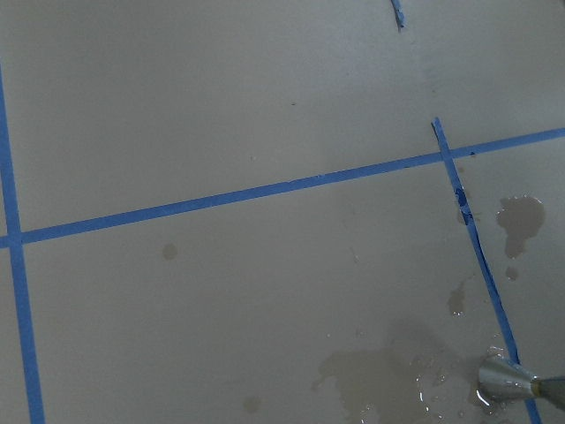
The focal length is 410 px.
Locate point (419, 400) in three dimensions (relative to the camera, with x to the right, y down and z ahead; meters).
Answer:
(0.120, 0.163, 0.359)

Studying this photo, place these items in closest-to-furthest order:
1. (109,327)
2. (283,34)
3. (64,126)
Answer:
1. (109,327)
2. (64,126)
3. (283,34)

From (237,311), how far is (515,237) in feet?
0.931

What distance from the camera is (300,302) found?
361 mm

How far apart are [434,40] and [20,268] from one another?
0.460 meters

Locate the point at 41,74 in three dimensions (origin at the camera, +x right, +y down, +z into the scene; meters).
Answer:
(-0.218, -0.126, 0.369)

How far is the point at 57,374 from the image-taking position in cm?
31.8

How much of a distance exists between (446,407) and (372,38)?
1.209ft

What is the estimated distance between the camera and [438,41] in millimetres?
449

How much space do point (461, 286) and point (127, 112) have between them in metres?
0.350

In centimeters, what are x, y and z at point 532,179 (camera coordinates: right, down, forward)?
(26.2, -3.6, 42.9)

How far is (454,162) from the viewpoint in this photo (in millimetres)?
418

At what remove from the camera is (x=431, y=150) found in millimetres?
417

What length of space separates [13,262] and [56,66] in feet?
0.588

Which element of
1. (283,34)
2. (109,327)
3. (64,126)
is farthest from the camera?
(283,34)

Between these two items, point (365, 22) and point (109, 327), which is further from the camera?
point (365, 22)

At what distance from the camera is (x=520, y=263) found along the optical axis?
0.405 metres

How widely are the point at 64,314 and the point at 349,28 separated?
1.262 ft

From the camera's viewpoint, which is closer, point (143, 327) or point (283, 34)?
point (143, 327)

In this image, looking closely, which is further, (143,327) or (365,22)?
(365,22)

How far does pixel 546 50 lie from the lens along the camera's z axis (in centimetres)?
47.2

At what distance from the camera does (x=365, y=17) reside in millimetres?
440

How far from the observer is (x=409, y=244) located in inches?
15.37
